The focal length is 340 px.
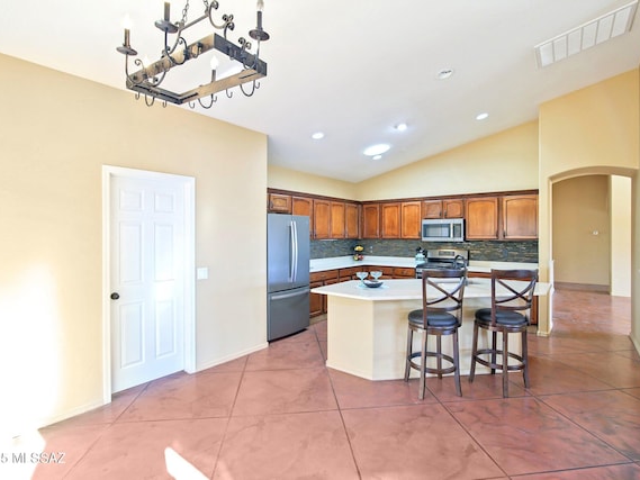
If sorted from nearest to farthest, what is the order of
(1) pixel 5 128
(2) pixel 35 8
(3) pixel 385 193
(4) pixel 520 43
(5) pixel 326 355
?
(2) pixel 35 8 < (1) pixel 5 128 < (4) pixel 520 43 < (5) pixel 326 355 < (3) pixel 385 193

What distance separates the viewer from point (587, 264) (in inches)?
341

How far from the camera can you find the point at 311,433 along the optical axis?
2.64m

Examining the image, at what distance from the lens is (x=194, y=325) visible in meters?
3.83

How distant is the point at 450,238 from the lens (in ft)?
20.6

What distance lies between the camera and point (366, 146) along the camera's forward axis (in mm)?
5606

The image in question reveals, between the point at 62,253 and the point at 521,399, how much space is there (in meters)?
4.20

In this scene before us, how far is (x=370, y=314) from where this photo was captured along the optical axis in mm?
3599

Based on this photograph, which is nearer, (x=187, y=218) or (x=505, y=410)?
(x=505, y=410)

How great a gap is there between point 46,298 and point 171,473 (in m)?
1.73

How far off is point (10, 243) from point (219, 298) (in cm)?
195

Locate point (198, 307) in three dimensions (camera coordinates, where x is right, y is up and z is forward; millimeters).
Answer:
(-1352, -753, 3867)

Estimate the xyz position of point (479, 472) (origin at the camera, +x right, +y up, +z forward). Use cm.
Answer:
(101, -147, 215)

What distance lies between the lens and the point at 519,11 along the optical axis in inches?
112

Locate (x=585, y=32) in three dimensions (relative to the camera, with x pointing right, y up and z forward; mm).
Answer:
(2593, 2031, 3299)

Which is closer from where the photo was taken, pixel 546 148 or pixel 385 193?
pixel 546 148

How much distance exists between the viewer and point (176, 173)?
3661 millimetres

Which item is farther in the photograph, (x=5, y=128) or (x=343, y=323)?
(x=343, y=323)

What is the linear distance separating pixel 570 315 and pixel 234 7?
7.11 metres

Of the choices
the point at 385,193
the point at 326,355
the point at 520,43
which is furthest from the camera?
the point at 385,193

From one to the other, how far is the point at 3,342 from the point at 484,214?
6.36m

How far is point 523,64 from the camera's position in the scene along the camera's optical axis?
379 cm

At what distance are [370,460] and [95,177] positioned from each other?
318cm
